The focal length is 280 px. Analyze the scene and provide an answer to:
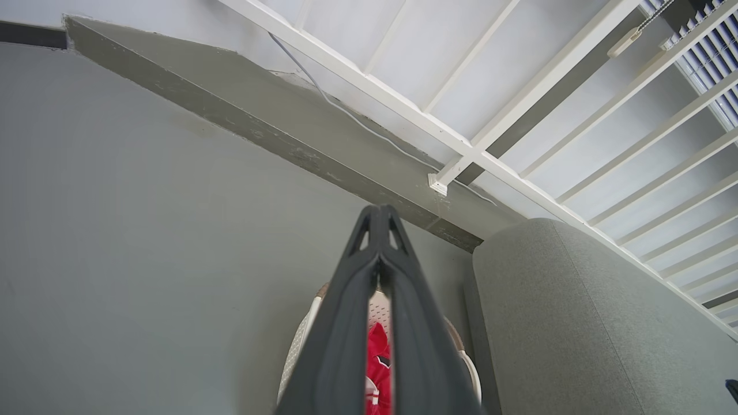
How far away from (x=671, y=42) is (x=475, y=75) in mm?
490

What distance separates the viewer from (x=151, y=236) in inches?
18.04

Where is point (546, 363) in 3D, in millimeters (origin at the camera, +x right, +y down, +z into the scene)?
(296, 274, 452)

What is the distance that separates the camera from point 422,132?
3.409 ft

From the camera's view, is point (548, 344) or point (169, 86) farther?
point (169, 86)

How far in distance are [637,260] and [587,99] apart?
67.1cm

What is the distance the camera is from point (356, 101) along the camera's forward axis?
0.99m

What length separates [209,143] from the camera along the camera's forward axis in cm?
63.7

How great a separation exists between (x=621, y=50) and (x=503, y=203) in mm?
641

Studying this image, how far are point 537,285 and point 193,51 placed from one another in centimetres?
95.5

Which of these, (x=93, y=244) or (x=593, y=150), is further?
(x=593, y=150)

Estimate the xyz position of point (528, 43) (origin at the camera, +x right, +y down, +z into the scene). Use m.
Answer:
(0.497, -0.478, 0.849)

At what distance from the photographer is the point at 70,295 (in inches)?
13.97

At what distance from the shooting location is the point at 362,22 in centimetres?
84.3

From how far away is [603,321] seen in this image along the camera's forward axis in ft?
1.44

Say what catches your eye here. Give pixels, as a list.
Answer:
- basket (293, 354)

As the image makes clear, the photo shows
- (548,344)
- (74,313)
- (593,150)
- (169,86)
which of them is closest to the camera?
(74,313)

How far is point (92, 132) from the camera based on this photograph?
504mm
